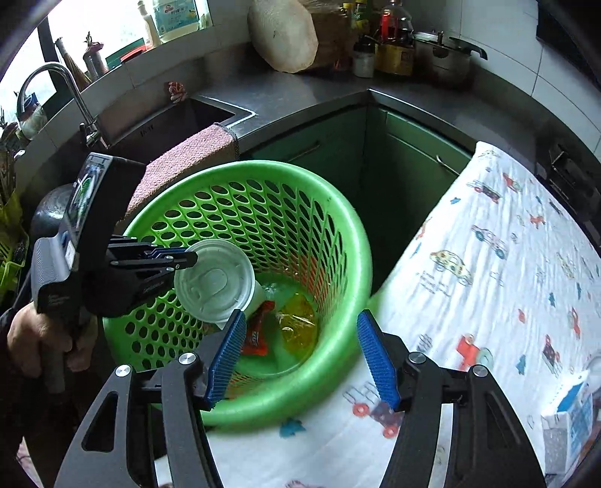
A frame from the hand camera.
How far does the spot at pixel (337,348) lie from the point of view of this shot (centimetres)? The spot at pixel (337,348) sits about 14.2 cm away.
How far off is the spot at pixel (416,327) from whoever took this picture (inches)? It's about 6.2 in away.
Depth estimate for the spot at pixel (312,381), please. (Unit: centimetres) The camera is 13.2 cm from the spot at pixel (312,381).
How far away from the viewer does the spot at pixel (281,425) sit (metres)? 0.129 m from the camera.
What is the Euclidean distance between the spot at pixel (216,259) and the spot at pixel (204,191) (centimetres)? Straight line: 8.9 cm.
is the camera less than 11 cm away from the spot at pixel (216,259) No.
